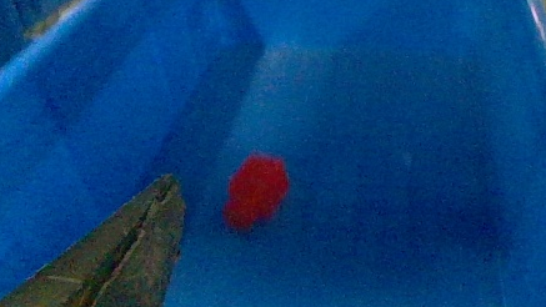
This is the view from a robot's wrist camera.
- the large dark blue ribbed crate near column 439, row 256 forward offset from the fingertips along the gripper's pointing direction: 0.19 meters
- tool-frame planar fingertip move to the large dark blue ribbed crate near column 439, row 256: 0.07 meters right and 0.24 meters down
